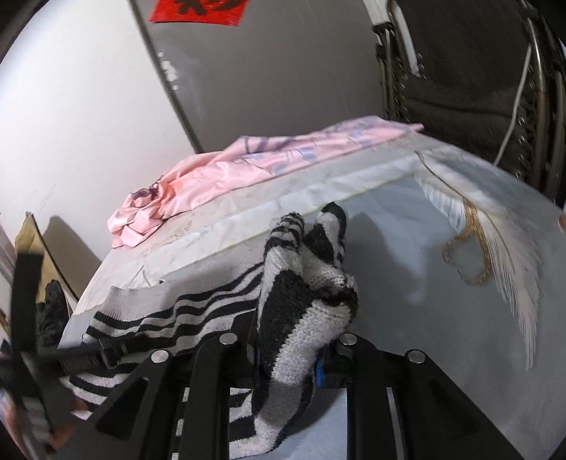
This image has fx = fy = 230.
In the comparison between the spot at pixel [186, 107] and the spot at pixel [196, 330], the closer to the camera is the spot at pixel [196, 330].
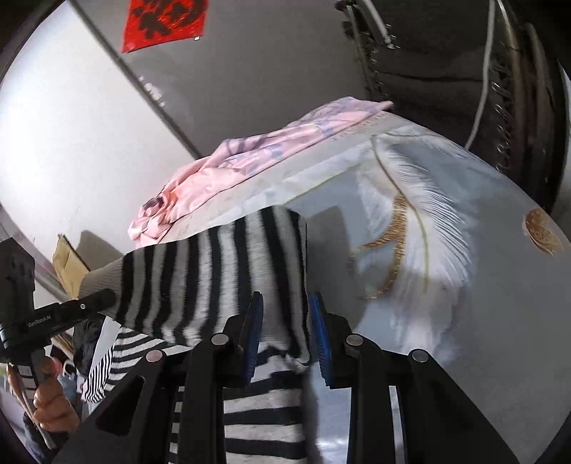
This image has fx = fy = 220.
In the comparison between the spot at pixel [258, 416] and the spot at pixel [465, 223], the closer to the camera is the spot at pixel [258, 416].
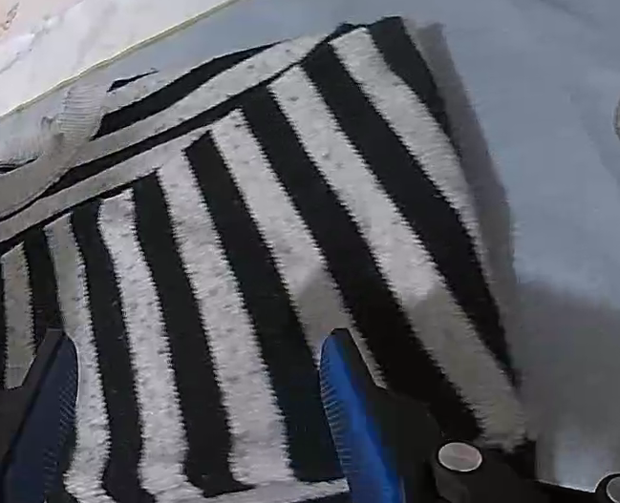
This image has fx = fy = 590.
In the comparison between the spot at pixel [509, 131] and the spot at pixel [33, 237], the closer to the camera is the spot at pixel [509, 131].
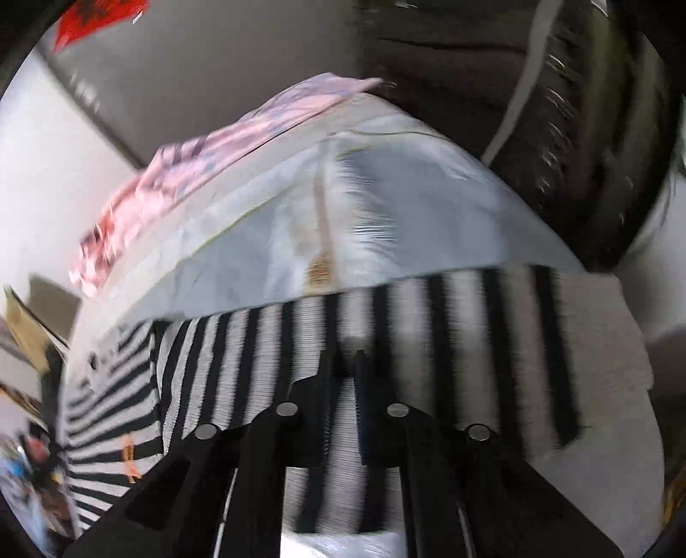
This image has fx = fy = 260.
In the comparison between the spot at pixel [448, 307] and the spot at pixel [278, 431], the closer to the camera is the spot at pixel [278, 431].
